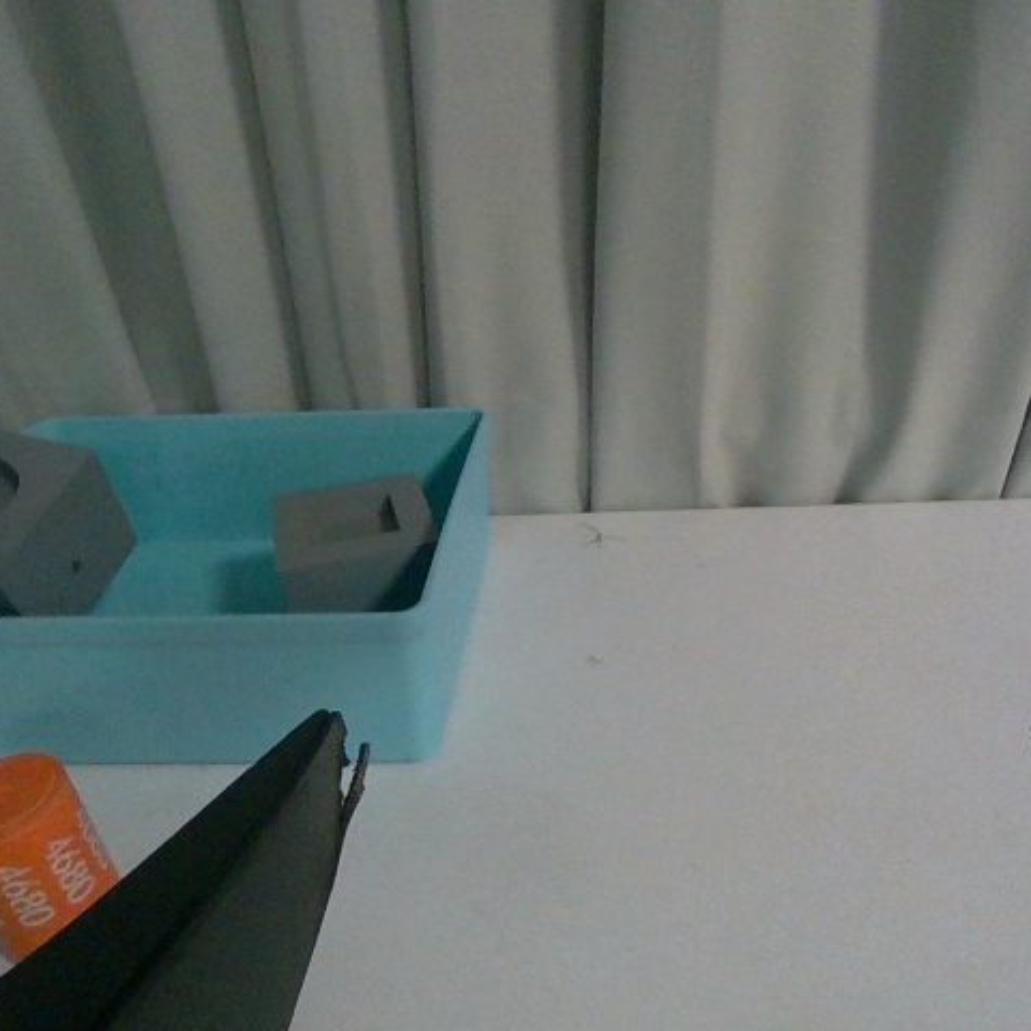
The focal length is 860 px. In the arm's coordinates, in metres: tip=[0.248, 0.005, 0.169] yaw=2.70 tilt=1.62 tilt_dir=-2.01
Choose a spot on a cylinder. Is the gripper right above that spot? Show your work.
Cylinder: pixel (24, 851)
Where the gripper would land: below the image
Gap right in the image ~ -0.227 m
Gap up in the image ~ 0.147 m
Image right, in the arm's axes = (cos(yaw), sin(yaw)) = (cos(2.70), sin(2.70)) = (-0.904, 0.427)
Image up, in the arm's axes = (-sin(yaw), cos(yaw)) = (-0.427, -0.904)
Move = gap right * image right + gap up * image up = -0.227 * (-0.904, 0.427) + 0.147 * (-0.427, -0.904) = (0.142, -0.230) m
Goal = tip + move = (0.248, 0.005) + (0.142, -0.230) = (0.390, -0.225) m
Length of the move = sqrt(0.142**2 + (-0.230)**2) = 0.270 m
Lined up (within 0.02 m)? 0.270 >= 0.02, so no
